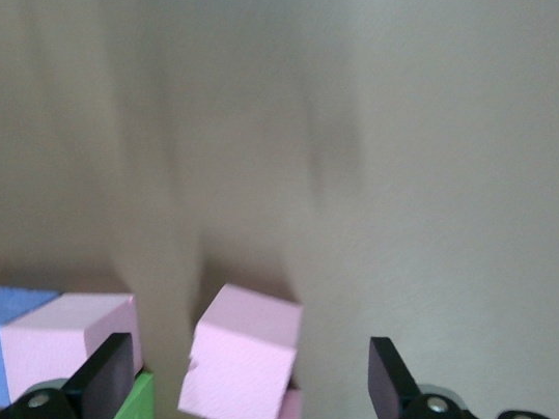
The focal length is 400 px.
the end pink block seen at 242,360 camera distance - 9.0 inches
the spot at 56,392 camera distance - 4.3 inches
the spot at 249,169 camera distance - 10.9 inches
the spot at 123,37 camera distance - 10.7 inches
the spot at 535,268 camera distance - 10.3 inches
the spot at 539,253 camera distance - 10.3 inches
